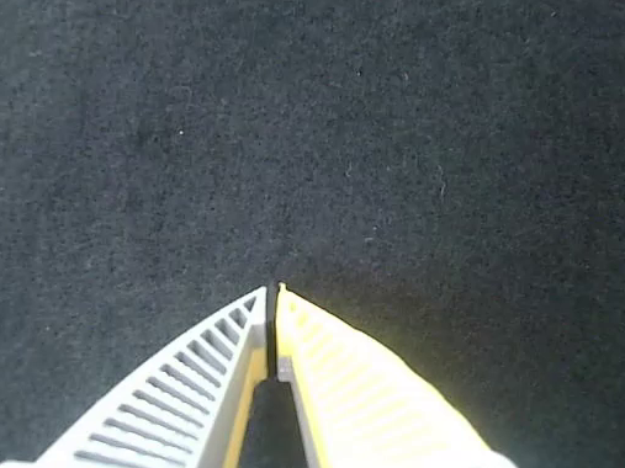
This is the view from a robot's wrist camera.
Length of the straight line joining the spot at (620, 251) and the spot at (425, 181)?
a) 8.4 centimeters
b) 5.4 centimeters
b
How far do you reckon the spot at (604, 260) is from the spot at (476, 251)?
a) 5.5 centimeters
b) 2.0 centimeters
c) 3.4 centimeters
c
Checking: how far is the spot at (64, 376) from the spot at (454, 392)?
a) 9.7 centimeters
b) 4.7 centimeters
a
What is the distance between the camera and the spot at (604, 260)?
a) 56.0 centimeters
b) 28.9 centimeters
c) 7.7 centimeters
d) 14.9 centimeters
d
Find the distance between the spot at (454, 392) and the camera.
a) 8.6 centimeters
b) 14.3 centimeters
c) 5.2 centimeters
b
